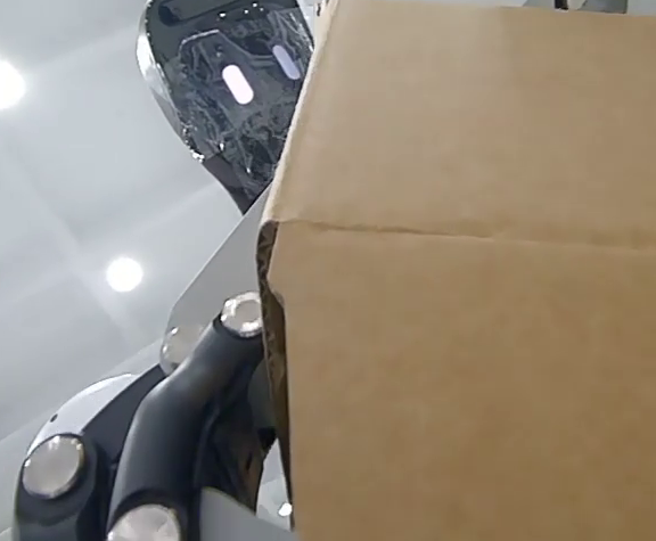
distance from the point at (33, 407) to the point at (104, 311), in mm? Just the number.
1006
Need to know how much deeper the point at (33, 407) is than the point at (18, 22). Answer in mm. Just the number.
1441
Can you tell if the point at (654, 207) is closer to the camera than the point at (104, 311)?
yes
Out of the point at (608, 95) and the point at (650, 308), which one is the farther away?
point at (608, 95)
how far is it the point at (654, 207) to the point at (650, 308)
Answer in mm. Just the number.
15
Where along the depth axis is the point at (606, 174), counting from the camera, in mm? Just the number.
69
